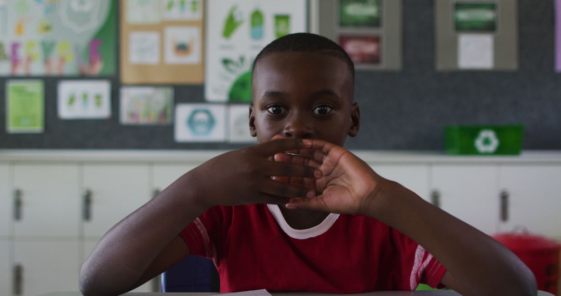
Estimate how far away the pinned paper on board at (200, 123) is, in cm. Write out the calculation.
Edge pixels: (174, 123), (226, 123)
Actual size: about 26.4 cm
Size in the image = 226 - 174 = 52 px
Focal length: about 470 px
Distance from the camera = focal length * actual size / size in the image = 470 * 26.4 / 52 = 238.6 cm
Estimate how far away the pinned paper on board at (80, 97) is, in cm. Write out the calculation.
Edge pixels: (57, 99), (111, 99)
Actual size: about 27.2 cm
Size in the image = 111 - 57 = 54 px
Distance from the camera = focal length * actual size / size in the image = 470 * 27.2 / 54 = 236.7 cm
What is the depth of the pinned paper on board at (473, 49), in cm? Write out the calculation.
Edge pixels: (457, 51), (494, 51)
Actual size: about 18.6 cm
Size in the image = 494 - 457 = 37 px
Distance from the camera = focal length * actual size / size in the image = 470 * 18.6 / 37 = 236.3 cm
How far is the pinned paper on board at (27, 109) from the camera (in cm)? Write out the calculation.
Edge pixels: (24, 79), (24, 133)
Actual size: about 26.8 cm
Size in the image = 133 - 79 = 54 px
Distance from the camera = focal length * actual size / size in the image = 470 * 26.8 / 54 = 233.3 cm
